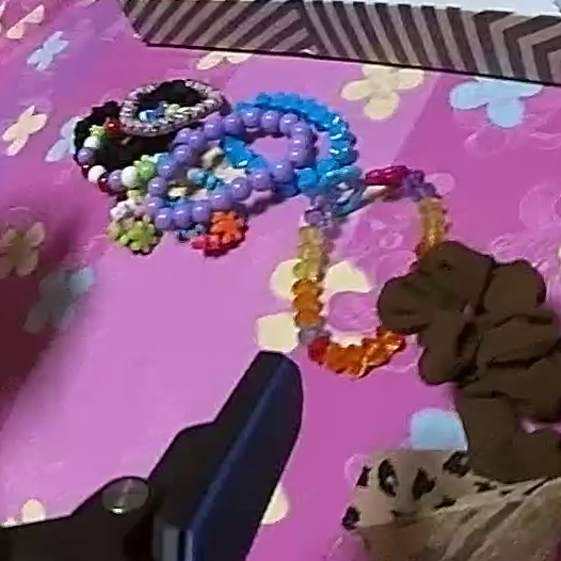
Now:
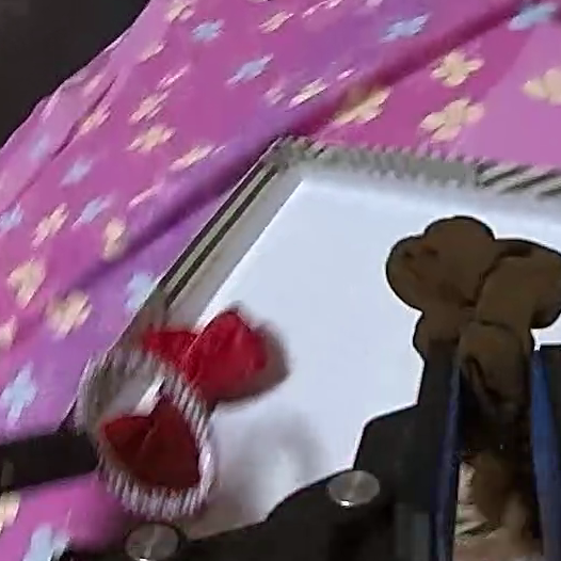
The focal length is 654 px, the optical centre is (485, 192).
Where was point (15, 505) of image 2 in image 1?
[42, 118]
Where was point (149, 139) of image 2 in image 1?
out of view
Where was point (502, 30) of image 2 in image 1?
out of view
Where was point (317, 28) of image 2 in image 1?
out of view
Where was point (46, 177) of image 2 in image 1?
out of view
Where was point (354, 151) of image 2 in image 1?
out of view
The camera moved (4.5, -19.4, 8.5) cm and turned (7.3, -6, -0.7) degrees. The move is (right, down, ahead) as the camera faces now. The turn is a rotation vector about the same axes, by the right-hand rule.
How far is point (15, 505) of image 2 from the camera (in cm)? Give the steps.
Match in image 1: (42, 118)
Lens distortion: too large to triangulate
Depth by eye ≈ 28.5 cm
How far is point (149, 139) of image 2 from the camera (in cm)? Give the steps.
Match in image 1: out of view, so can't triangulate
Depth by eye ≈ 54.4 cm
